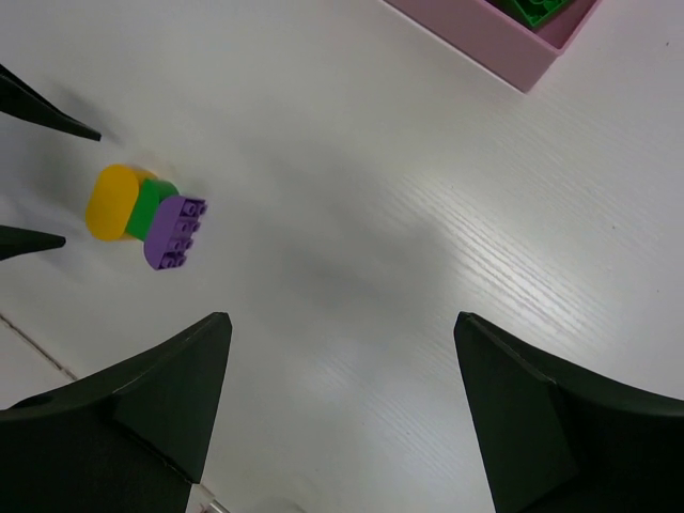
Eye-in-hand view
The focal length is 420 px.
Estimate, in the real 3D scene, the distance from point (159, 460) to point (276, 260).
a: 5 inches
b: 10 inches
c: 21 inches

b

Let me check the distance from point (644, 166) to point (388, 174).
a: 7 inches
b: 13 inches
c: 25 inches
d: 46 inches

a

Could you figure out which of point (155, 140) and point (644, 166) is farther away?
a: point (155, 140)
b: point (644, 166)

a

When you look at this picture and think about how far things are from the camera, which would you say is nearer, point (60, 145) or point (538, 468)?
a: point (60, 145)
b: point (538, 468)

b

Depth to point (276, 260), please.
a: 28 inches
b: 7 inches
c: 13 inches

c

